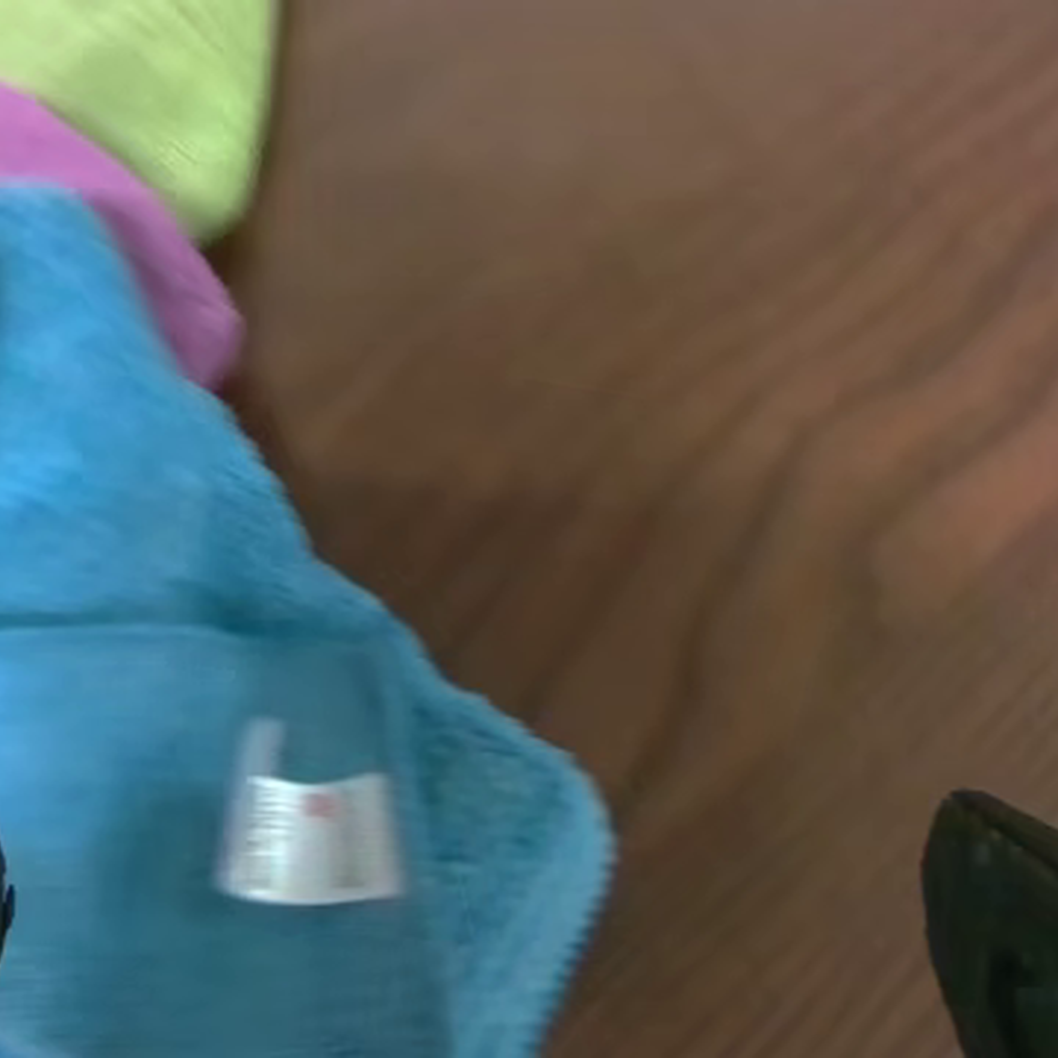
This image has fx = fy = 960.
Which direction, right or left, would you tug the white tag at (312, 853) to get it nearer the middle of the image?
right

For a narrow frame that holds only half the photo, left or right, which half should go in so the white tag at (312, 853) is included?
left

